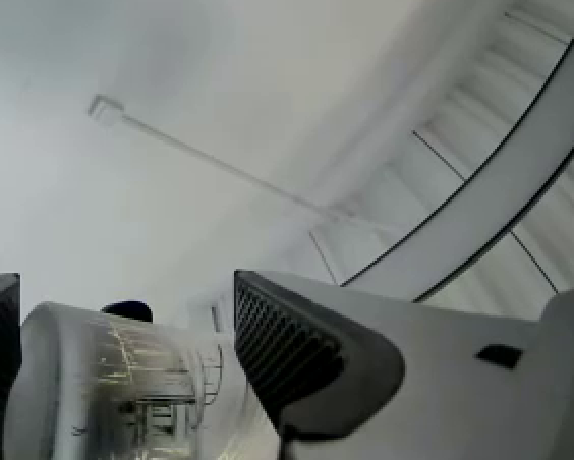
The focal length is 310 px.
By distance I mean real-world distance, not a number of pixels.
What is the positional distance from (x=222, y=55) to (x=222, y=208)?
68.4 cm

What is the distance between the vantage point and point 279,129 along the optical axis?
118.5 centimetres

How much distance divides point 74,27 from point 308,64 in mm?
819

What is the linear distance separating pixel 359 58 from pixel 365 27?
0.12m

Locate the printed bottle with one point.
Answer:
[127, 426]

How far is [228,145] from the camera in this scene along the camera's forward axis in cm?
114.6

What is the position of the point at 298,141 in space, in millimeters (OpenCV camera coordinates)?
(57, -347, 1262)

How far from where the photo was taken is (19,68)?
603 millimetres

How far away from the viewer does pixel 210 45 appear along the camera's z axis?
84.1 centimetres

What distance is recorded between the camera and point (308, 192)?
148.7 centimetres

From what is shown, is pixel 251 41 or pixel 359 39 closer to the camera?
pixel 251 41

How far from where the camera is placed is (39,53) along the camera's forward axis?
1.978 feet

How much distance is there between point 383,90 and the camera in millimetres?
1257

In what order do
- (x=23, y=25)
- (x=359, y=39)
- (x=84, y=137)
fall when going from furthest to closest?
(x=359, y=39) > (x=84, y=137) > (x=23, y=25)

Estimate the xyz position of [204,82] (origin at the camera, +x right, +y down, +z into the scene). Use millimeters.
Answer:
(-248, -483, 923)

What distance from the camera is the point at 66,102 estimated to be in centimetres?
75.6

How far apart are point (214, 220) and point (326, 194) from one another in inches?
21.07

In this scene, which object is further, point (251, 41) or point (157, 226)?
point (157, 226)
